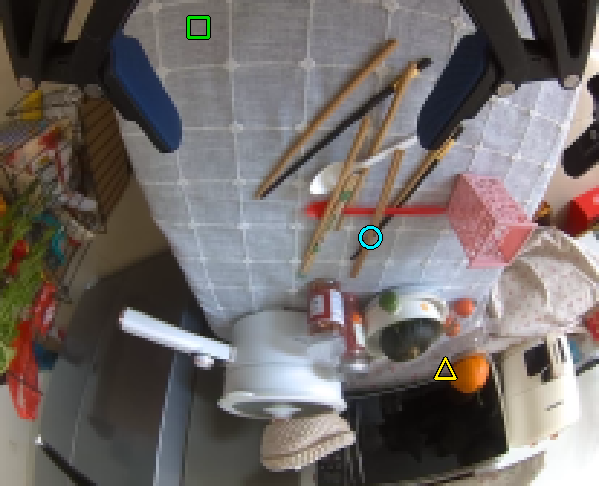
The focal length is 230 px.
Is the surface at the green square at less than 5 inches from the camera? no
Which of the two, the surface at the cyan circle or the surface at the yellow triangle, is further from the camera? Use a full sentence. Between the surface at the cyan circle and the surface at the yellow triangle, the one lying at greater depth is the surface at the yellow triangle.
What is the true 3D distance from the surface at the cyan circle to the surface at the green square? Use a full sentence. Measured in 3D, the distance from the surface at the cyan circle to the surface at the green square is 12.9 inches.
